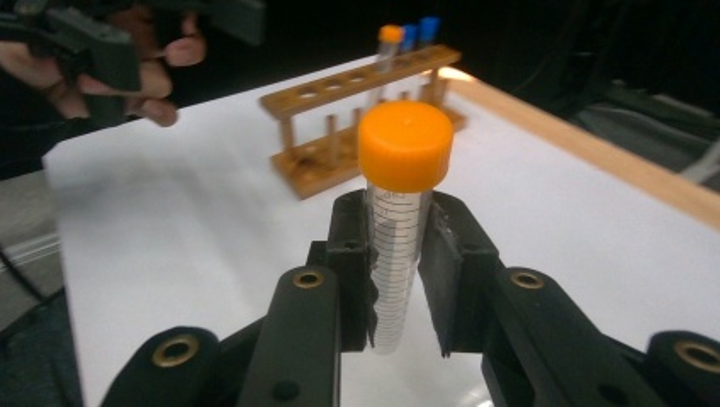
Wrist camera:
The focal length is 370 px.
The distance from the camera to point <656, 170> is 0.441 m.
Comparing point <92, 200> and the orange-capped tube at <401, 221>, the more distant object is point <92, 200>.
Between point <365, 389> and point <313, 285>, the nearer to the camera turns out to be point <313, 285>.
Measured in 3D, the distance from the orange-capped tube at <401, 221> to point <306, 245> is 0.256 m.
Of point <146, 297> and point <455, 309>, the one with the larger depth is point <146, 297>.
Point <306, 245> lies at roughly 0.326 m from the camera.
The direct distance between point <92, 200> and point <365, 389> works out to 0.324 m.
